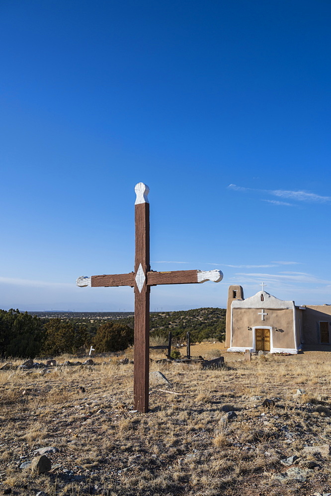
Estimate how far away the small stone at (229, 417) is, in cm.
610.5
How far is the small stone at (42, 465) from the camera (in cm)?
422.3
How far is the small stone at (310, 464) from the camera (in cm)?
448.2
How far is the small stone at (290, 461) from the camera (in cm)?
460.2
